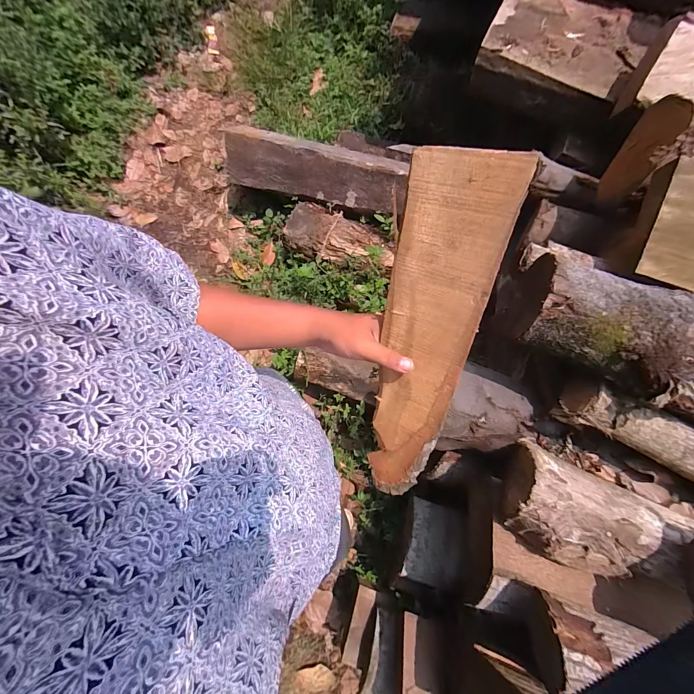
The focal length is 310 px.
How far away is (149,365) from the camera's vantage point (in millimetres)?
226

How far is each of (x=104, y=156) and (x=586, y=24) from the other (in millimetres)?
1979

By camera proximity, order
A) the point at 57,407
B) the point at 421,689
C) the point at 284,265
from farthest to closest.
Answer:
the point at 284,265 > the point at 421,689 > the point at 57,407

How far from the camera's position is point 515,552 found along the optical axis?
617mm

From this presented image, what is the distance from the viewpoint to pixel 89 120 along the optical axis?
151.6 centimetres

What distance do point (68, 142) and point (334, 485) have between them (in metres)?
1.907

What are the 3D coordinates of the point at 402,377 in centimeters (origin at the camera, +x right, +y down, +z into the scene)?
(7.0, 3.9, 39.5)

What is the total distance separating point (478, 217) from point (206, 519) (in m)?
0.322

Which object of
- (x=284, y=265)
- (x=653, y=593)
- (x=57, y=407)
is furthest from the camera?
(x=284, y=265)

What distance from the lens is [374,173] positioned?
1251 millimetres

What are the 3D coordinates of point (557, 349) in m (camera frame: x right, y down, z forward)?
(0.372, 0.005, 0.556)

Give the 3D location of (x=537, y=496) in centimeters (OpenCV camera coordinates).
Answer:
(34.2, 26.8, 56.2)

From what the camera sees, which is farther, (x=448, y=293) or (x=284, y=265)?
(x=284, y=265)

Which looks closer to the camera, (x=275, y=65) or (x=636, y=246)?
(x=636, y=246)

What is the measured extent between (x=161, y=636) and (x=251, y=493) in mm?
98

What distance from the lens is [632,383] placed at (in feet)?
1.743

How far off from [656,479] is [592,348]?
1.141ft

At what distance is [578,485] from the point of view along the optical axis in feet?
1.895

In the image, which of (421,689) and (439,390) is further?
(421,689)

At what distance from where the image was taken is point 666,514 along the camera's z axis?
582 millimetres

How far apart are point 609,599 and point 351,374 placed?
847 millimetres

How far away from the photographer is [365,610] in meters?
0.997

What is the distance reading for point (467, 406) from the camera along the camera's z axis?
694 millimetres
